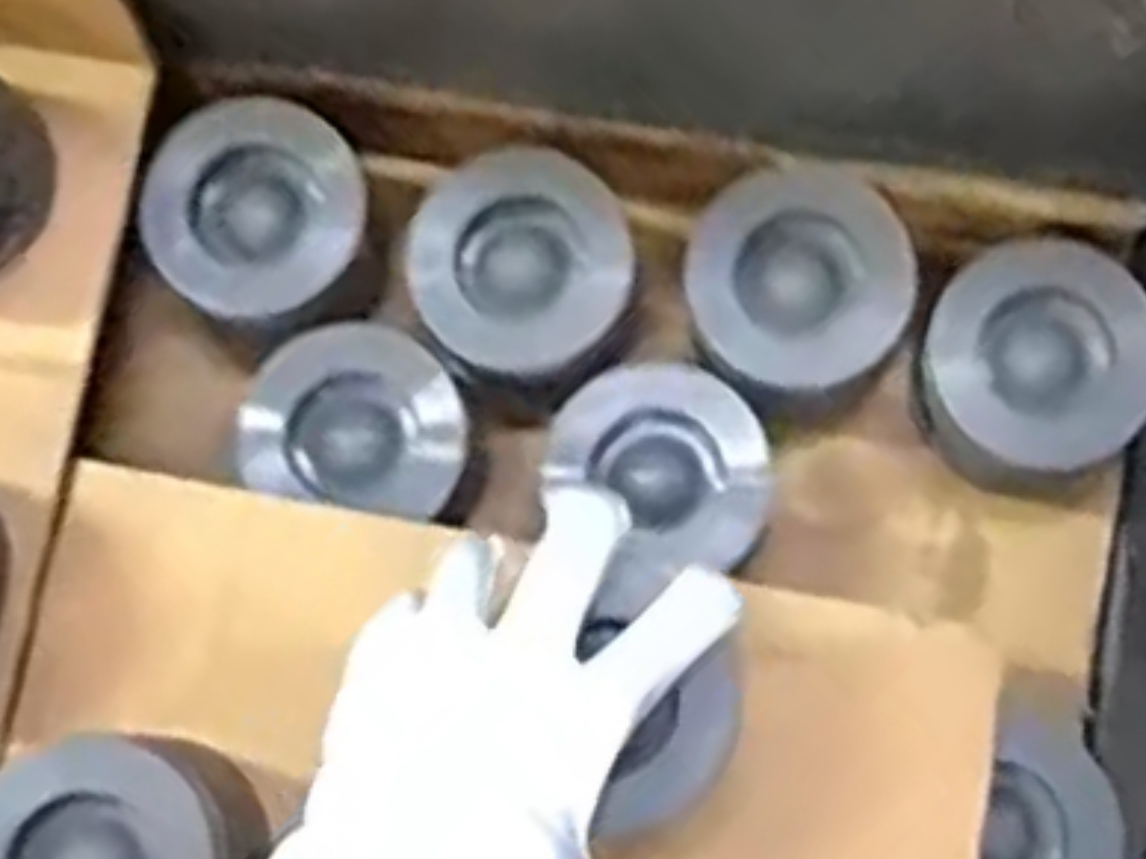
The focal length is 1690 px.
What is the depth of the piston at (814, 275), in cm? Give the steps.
Edges: (797, 161), (797, 420)
Actual size ≈ 10.7 cm
Size in pixels = 420 - 161 = 259 px
Distance from the camera = focal length * actual size / size in pixels = 1690 * 10.7 / 259 = 69.8 cm
